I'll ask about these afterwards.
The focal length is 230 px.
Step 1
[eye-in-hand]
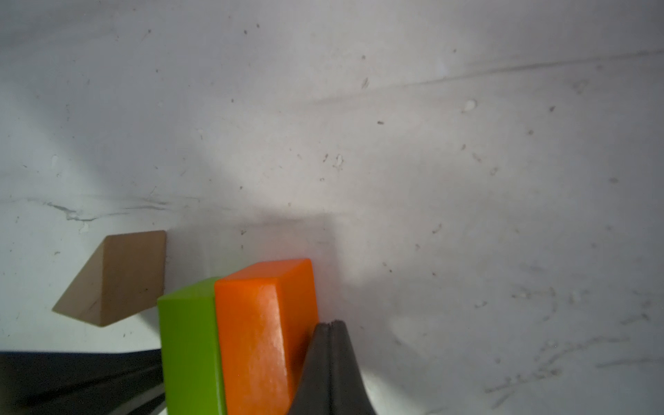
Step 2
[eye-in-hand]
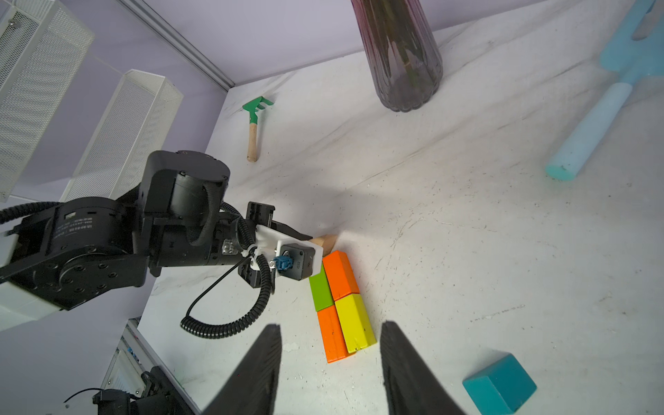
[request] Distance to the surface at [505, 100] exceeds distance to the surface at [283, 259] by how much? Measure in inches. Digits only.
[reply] 2.9
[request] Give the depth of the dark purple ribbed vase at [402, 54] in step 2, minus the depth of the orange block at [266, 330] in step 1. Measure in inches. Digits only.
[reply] 8.8
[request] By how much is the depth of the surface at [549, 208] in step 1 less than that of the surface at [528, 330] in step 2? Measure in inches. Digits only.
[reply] 6.1
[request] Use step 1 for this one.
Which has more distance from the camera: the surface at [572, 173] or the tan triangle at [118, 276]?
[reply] tan triangle at [118, 276]
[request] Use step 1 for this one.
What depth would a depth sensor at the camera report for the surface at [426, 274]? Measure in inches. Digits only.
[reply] 3.7
